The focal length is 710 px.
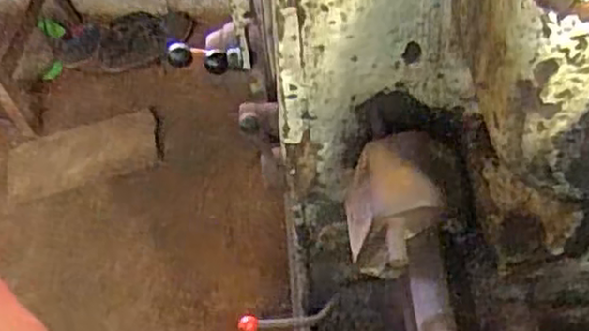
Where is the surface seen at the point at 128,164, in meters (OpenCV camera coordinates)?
(-0.435, -0.003, 1.877)

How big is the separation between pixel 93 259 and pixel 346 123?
1291 millimetres

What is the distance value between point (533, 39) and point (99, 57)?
1.979 m

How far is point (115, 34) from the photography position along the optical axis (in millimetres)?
2174

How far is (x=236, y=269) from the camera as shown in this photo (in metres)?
1.666

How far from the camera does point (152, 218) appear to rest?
182.1 centimetres

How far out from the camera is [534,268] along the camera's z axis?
598 millimetres

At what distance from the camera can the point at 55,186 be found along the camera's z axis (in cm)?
190.7

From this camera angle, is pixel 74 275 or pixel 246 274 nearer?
pixel 246 274

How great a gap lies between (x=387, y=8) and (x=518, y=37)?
0.591ft

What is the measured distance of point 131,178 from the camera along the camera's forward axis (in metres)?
1.868

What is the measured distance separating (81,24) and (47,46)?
0.142 metres

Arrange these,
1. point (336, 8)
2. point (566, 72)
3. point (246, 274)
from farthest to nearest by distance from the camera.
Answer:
point (246, 274), point (336, 8), point (566, 72)

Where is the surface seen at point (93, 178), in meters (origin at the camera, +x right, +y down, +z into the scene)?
(-0.531, 0.034, 1.890)

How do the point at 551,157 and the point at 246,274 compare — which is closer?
the point at 551,157

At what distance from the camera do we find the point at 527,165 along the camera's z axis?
48.7 cm

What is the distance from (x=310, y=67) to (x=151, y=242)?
1240mm

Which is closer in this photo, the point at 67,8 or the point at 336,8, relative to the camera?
the point at 336,8

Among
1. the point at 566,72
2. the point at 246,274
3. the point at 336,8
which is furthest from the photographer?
the point at 246,274

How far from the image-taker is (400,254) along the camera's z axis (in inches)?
25.33

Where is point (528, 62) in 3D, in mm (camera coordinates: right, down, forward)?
(138, -61, 410)

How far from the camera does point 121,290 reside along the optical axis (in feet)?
5.768

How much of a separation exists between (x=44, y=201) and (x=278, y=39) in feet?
4.801
